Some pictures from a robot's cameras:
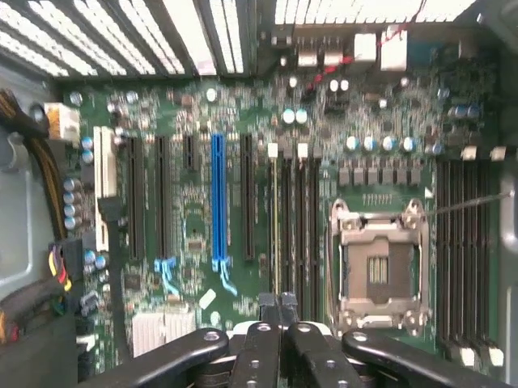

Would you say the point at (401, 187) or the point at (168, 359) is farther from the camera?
The point at (401, 187)

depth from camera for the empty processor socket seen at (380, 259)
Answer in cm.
23.4 cm

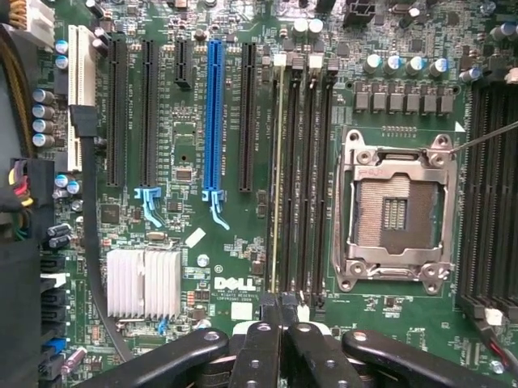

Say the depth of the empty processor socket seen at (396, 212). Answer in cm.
20.1 cm

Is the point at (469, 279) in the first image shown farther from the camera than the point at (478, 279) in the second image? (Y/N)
Y

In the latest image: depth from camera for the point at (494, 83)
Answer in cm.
18.3 cm

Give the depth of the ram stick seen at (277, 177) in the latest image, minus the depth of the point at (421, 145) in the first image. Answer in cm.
-3.5 cm

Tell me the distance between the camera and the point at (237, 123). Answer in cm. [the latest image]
20.1 cm

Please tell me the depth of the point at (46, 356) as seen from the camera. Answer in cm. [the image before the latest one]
18.6 cm

